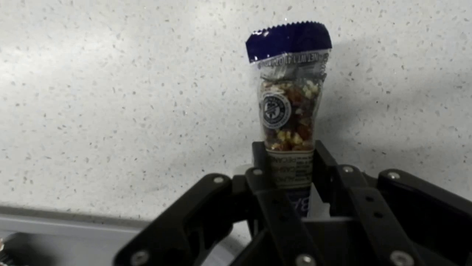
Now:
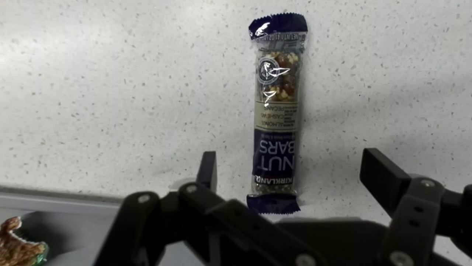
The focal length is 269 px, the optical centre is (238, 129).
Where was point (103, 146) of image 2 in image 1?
[92, 160]
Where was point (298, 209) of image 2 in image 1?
hidden
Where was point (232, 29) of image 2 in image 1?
[230, 29]
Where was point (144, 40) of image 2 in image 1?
[134, 45]
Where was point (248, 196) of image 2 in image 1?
hidden
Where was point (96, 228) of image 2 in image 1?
[86, 250]
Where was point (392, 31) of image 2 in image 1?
[414, 28]
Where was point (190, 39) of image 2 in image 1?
[184, 42]
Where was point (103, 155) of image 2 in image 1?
[91, 170]
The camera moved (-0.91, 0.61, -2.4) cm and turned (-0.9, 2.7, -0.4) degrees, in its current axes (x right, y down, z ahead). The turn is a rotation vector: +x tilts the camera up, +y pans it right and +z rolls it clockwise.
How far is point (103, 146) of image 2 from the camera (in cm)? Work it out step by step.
Match in image 1: (92, 160)
Lens distortion: small
Without the rotation = (92, 160) rotated by (0.9, -2.7, 0.4) degrees = (75, 155)
Disparity in x = 75 − 103 = -28 px
Pixels from centre = 75 − 238 = -163 px
Depth = (focal length × move right − pixels from centre × move ahead) / disparity = (269 × (-0.91) − (-163) × (-2.4)) / (-28) = (-244.79 − 391.2) / (-28) = -635.99 / (-28) = 22.7 cm
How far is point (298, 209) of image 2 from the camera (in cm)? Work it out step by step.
Match in image 1: hidden, so can't triangulate
Depth by eye ≈ 23.6 cm
